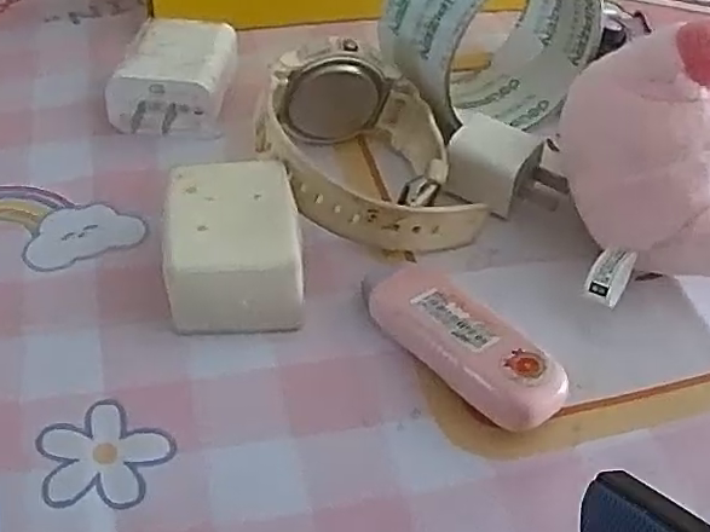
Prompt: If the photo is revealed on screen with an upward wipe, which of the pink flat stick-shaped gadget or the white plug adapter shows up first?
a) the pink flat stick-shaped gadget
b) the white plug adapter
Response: a

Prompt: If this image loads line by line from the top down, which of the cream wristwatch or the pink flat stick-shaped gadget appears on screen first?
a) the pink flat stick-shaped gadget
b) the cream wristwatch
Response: b

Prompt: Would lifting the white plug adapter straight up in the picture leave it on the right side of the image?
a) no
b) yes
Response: a

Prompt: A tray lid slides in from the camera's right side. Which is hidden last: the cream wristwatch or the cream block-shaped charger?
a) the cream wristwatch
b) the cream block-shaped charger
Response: b

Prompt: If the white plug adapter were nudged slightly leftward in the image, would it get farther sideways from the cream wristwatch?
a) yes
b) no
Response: a

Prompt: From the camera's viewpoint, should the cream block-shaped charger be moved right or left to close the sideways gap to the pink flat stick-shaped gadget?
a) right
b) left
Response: a

